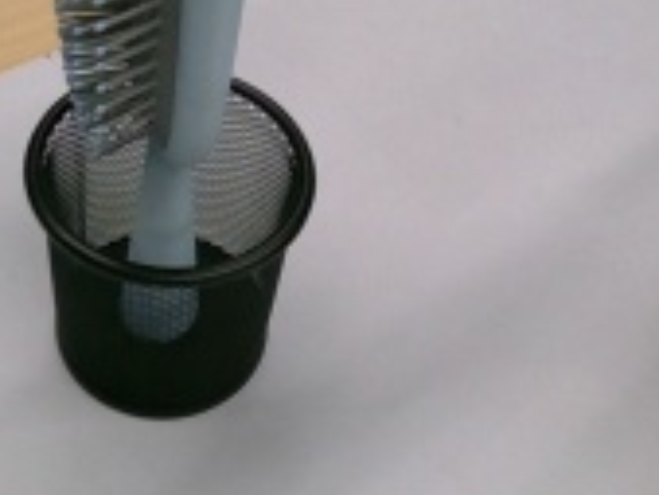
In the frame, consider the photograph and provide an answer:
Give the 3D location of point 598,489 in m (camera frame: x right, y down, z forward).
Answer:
(0.099, 0.090, 0.331)

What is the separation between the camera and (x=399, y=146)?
0.417m

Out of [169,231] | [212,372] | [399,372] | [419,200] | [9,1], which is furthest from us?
[9,1]

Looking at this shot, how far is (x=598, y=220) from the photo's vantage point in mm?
413

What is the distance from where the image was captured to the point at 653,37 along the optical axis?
0.507m

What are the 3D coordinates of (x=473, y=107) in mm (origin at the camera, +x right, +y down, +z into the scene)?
(74, -73, 443)

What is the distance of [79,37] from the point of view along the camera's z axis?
19.4 cm

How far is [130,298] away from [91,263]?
20 mm

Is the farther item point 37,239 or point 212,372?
point 37,239

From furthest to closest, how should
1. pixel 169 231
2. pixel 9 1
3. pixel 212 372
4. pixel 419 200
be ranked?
pixel 9 1 > pixel 419 200 > pixel 212 372 > pixel 169 231

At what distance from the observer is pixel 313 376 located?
0.334 m

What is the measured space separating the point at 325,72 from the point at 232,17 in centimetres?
26.3

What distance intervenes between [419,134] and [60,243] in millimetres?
231

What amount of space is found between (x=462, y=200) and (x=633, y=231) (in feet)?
0.272

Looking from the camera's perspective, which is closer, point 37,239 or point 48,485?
point 48,485

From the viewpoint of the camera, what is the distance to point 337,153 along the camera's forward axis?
40.6cm

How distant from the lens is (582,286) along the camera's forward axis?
386 millimetres

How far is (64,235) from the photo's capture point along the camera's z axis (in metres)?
0.235

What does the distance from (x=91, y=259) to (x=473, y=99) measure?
0.269 meters

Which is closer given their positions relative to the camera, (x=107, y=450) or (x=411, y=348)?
(x=107, y=450)

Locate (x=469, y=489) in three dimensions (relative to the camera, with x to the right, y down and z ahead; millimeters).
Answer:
(50, 88, 320)

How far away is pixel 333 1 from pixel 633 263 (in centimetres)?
21.2

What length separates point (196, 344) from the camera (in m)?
0.275
